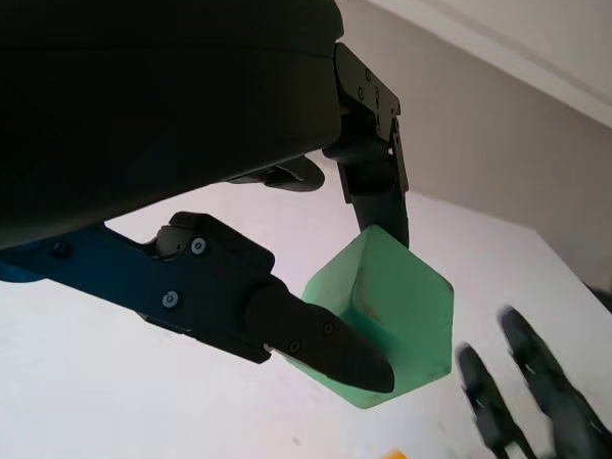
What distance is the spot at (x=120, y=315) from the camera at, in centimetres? 30.7 centimetres.
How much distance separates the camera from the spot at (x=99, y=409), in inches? 10.0 inches.
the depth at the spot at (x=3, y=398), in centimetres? 23.7 centimetres.
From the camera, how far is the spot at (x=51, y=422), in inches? 9.4 inches.
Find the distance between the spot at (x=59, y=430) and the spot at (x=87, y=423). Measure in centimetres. 1.4 centimetres.
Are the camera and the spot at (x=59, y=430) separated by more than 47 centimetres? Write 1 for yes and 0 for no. 0
